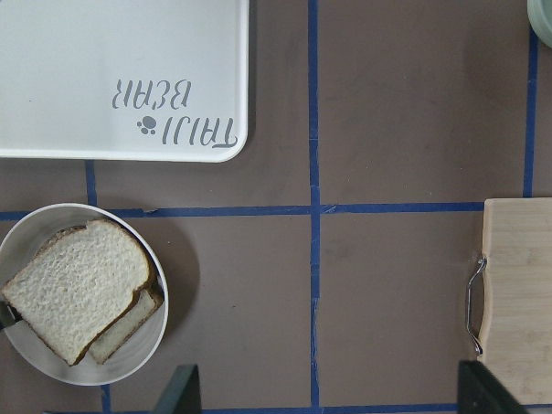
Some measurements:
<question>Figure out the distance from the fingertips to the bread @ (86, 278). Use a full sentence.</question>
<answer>Distance from the claw tips to the bread @ (86, 278) is estimated at 360 millimetres.</answer>
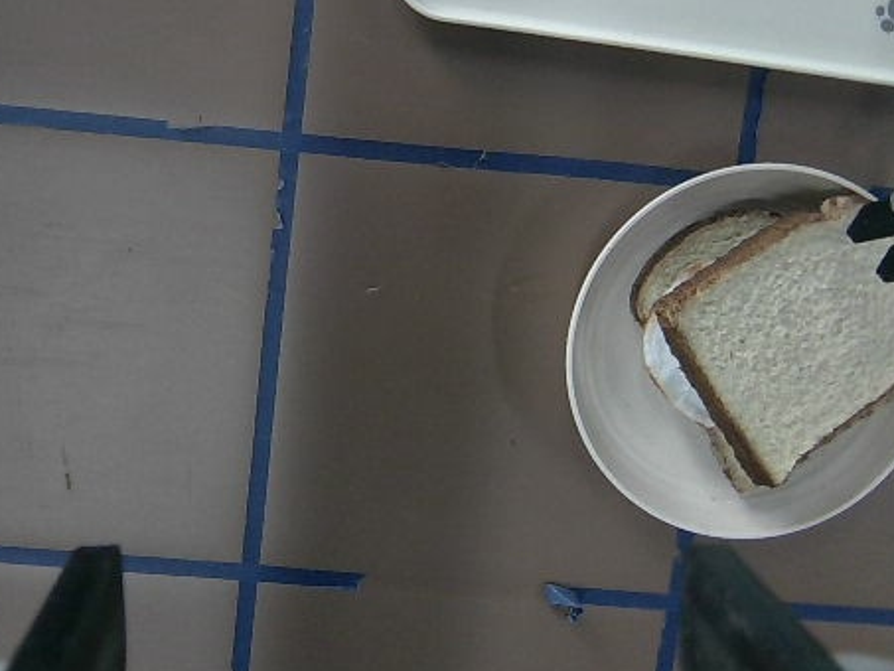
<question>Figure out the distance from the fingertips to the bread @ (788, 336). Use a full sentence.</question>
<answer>Distance from the claw tips to the bread @ (788, 336) is estimated at 373 millimetres.</answer>
